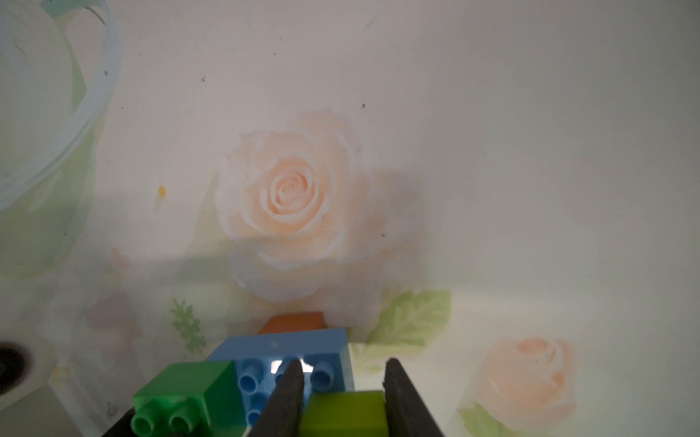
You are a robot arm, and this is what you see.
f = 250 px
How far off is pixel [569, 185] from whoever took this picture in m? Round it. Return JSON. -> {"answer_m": 0.11}
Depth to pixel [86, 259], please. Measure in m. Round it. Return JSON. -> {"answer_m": 0.18}
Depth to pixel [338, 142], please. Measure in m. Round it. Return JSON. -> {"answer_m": 0.13}
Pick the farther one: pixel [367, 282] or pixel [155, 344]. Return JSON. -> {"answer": "pixel [155, 344]"}
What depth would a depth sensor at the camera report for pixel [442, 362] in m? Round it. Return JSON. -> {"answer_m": 0.13}
